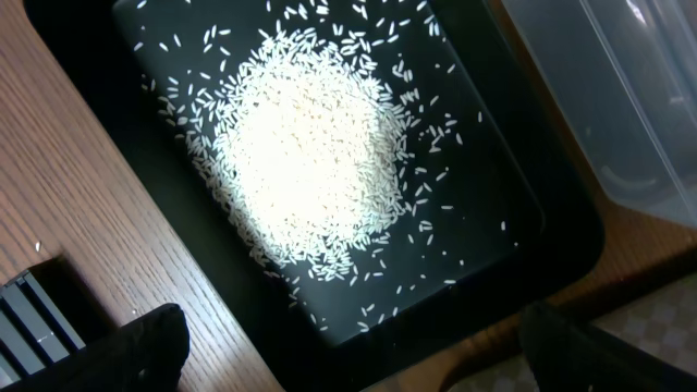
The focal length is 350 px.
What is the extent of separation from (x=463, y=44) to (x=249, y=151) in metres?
0.134

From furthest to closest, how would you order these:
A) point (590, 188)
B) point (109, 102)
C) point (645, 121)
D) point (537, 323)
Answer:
point (590, 188)
point (109, 102)
point (645, 121)
point (537, 323)

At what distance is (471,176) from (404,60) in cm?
7.6

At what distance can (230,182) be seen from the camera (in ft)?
0.700

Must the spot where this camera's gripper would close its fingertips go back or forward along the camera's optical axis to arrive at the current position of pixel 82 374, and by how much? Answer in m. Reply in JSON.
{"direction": "back", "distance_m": 0.033}

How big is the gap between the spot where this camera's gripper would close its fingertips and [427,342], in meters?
0.118

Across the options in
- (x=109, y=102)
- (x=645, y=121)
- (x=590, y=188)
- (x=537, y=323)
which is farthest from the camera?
(x=590, y=188)

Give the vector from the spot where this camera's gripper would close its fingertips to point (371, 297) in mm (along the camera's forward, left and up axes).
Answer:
(126, -14, -29)

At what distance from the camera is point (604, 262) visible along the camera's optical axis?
212mm

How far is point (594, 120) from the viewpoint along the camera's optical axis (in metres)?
0.172

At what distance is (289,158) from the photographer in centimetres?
20.9

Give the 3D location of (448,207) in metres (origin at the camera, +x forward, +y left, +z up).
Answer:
(0.209, -0.057, -0.006)

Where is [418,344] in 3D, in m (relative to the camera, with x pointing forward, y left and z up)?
(0.197, -0.037, -0.082)

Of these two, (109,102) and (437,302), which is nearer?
(109,102)

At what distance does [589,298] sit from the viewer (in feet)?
0.708

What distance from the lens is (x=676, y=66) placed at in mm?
113

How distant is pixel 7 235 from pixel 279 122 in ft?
0.660

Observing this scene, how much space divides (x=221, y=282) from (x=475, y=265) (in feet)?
0.487

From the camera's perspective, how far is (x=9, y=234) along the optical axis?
23.3 centimetres

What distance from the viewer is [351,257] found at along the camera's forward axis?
0.217 m

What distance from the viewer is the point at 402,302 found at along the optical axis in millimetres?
221

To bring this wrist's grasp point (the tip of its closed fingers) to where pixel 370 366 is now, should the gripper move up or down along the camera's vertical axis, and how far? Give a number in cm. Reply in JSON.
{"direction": "down", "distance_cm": 6.3}

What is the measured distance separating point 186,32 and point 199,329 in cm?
18.7

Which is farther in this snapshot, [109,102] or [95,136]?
[95,136]

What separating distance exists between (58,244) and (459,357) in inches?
10.75

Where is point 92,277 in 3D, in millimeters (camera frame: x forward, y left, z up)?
(234, 174, -53)
